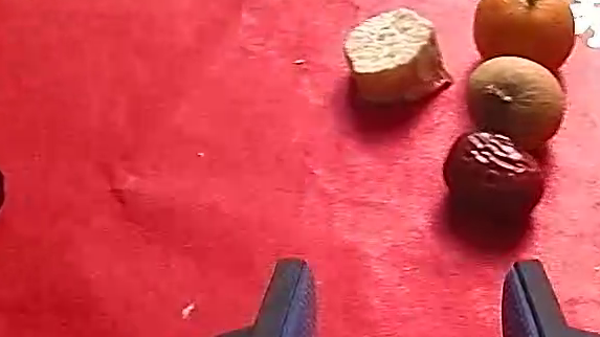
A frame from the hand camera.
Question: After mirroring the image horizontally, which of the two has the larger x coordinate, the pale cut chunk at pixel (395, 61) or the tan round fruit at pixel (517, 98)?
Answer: the pale cut chunk

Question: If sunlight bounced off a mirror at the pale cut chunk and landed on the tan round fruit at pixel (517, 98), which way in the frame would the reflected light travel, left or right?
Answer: right

